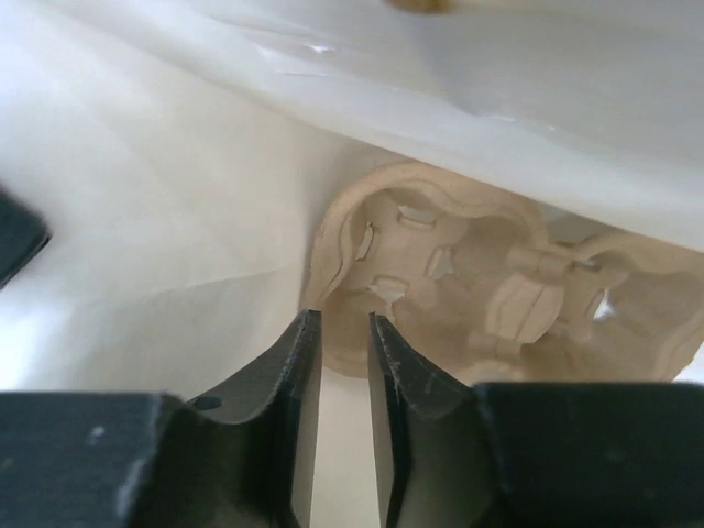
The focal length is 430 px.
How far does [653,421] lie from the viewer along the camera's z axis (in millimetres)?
33

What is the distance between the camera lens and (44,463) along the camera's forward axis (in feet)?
0.10

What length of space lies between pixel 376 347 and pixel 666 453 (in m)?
0.09

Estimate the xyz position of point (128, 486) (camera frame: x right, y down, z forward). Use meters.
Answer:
(-0.016, 0.016, 0.030)

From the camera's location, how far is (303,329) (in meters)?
0.12

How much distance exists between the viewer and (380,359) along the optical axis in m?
0.10

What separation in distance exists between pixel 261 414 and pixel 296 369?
35 millimetres

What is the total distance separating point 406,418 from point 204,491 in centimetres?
3.3

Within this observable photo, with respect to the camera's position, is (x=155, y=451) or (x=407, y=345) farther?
(x=407, y=345)

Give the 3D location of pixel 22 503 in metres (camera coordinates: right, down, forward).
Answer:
(-0.022, 0.016, 0.029)

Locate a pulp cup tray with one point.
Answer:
(494,286)

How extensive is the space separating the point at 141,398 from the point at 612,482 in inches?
1.39

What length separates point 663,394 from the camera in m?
0.03

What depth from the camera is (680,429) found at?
3.2cm

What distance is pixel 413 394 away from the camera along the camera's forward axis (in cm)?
7.6

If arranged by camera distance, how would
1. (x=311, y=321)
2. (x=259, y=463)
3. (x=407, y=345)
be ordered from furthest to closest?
(x=311, y=321) > (x=407, y=345) > (x=259, y=463)

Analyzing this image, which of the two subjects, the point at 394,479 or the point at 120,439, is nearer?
the point at 120,439

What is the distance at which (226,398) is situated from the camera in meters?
0.07
